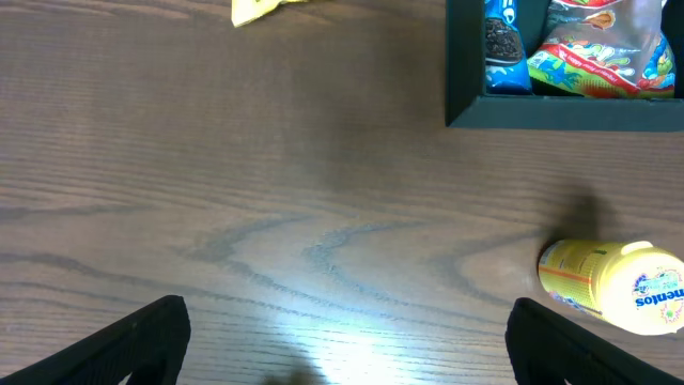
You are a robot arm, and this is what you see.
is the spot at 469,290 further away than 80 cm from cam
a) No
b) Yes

a)

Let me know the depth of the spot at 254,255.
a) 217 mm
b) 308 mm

b)

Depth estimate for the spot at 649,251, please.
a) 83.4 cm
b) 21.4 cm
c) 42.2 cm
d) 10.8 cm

b)

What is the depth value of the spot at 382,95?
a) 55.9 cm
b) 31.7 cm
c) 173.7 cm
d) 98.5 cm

b)

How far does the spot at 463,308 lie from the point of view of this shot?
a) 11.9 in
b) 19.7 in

a)

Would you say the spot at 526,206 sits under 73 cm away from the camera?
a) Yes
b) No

a)

